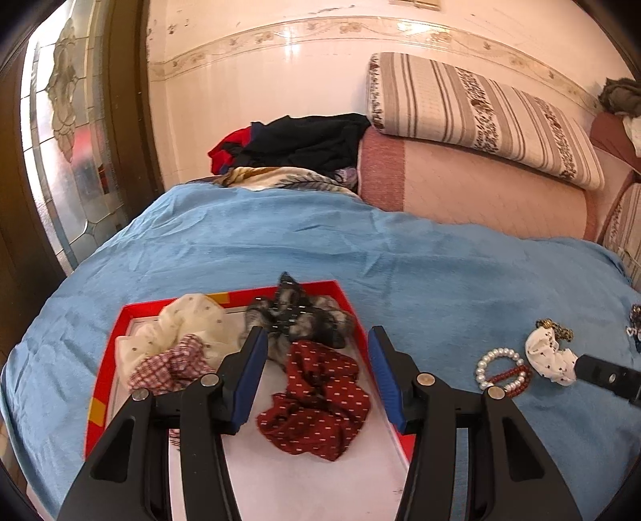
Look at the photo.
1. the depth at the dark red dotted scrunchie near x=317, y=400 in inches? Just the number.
6.3
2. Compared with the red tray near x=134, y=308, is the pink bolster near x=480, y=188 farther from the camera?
Yep.
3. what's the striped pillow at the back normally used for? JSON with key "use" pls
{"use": "resting the head on while lying down or sleeping"}
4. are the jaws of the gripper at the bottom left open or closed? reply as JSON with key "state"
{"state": "open"}
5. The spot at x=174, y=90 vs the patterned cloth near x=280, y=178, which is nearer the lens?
patterned cloth near x=280, y=178
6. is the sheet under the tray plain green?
No, the sheet under the tray is plain blue.
